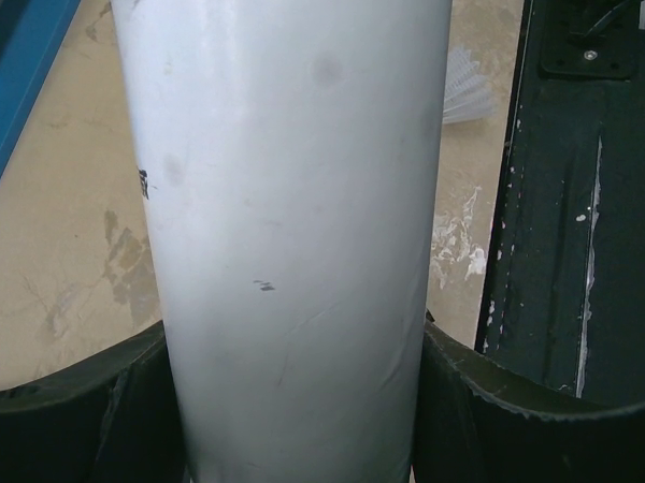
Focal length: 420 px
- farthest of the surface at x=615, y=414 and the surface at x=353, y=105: The surface at x=353, y=105
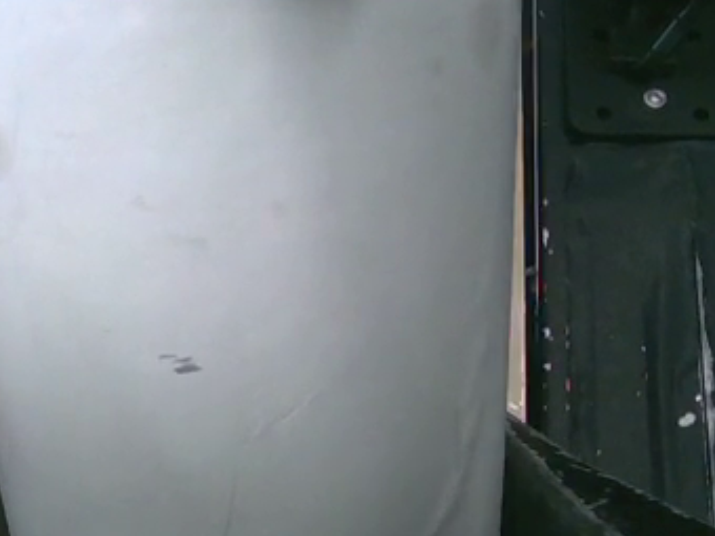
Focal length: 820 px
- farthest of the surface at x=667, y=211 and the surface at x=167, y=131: The surface at x=667, y=211
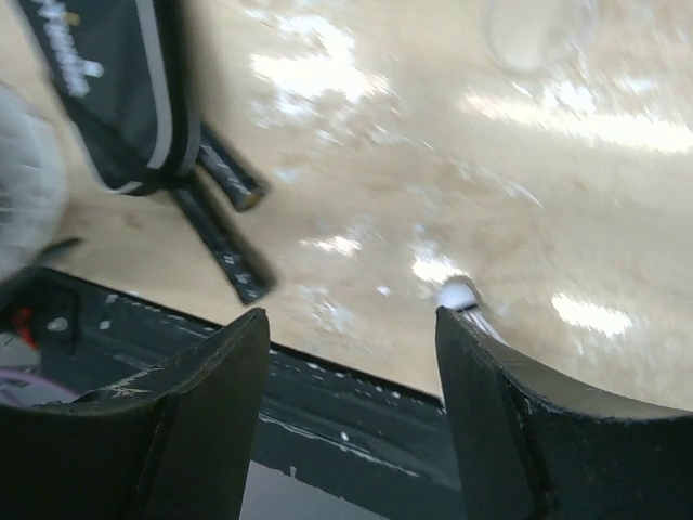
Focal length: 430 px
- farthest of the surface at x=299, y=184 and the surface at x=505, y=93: The surface at x=299, y=184
